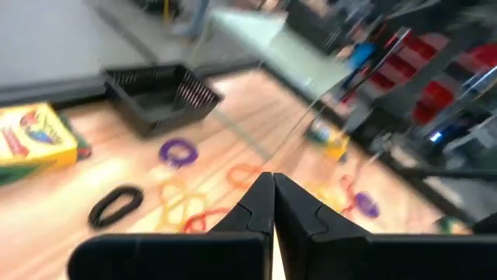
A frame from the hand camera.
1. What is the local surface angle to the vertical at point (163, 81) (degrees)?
roughly 5°
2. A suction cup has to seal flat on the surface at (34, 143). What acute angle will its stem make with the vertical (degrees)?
roughly 3°
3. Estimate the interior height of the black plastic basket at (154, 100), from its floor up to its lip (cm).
roughly 5.0 centimeters
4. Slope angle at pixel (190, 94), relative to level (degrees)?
roughly 81°
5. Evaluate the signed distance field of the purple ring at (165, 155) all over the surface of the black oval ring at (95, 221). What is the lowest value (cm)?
roughly 6.2 centimeters
